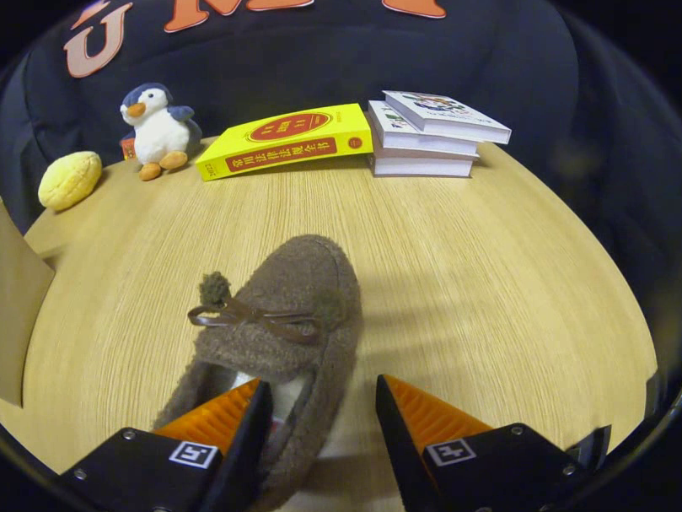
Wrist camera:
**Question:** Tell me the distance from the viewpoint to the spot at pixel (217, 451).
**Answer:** 62 millimetres, roughly.

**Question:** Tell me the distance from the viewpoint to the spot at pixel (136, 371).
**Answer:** 170 millimetres, roughly.

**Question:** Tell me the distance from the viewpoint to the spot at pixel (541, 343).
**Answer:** 186 millimetres, roughly.

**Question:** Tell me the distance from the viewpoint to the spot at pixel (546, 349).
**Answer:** 181 millimetres, roughly.

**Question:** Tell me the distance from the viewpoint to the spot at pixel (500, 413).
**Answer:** 147 millimetres, roughly.

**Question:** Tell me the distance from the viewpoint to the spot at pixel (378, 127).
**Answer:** 376 millimetres, roughly.

